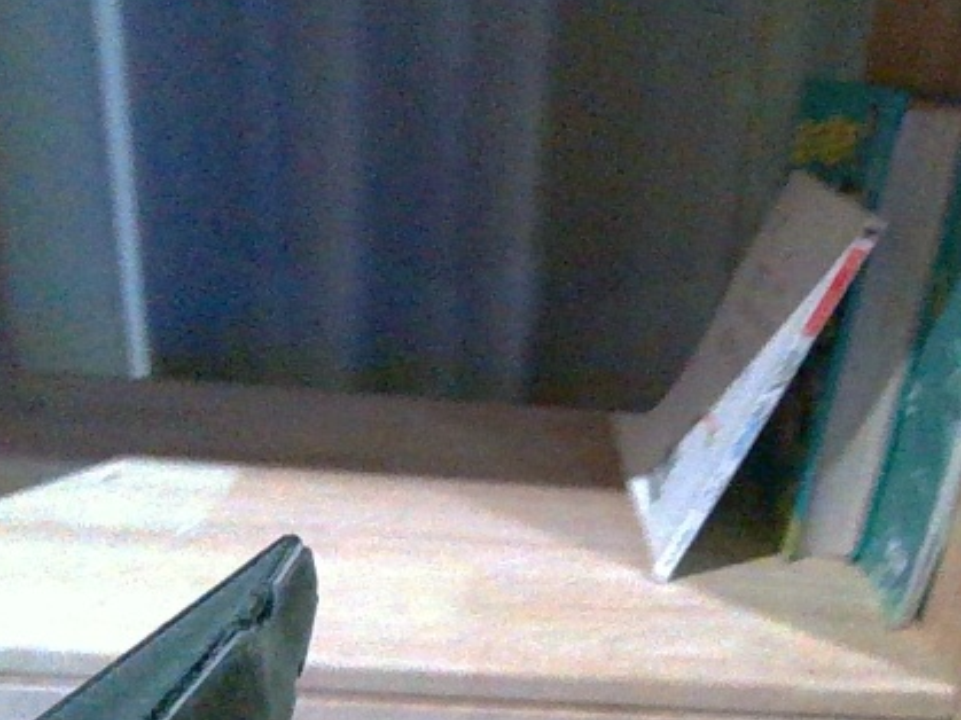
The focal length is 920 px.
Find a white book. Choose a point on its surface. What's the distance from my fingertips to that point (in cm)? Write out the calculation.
Where the fingertips would meet: at (674, 577), depth ≈ 10.2 cm
White book: at (879, 329), depth ≈ 45.4 cm
Forward = object depth − fingertip depth = 45.4 − 10.2 = 35.2 cm
Right of the fingertips ≈ 13.3 cm
Down from the fingertips ≈ -4.9 cm
Distance = √(forward² + right² + down²) = √(35.2² + 13.3² + (-4.9)²) = 37.9 cm
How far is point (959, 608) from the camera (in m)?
0.418
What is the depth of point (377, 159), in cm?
70.0
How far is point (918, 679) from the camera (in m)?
0.414
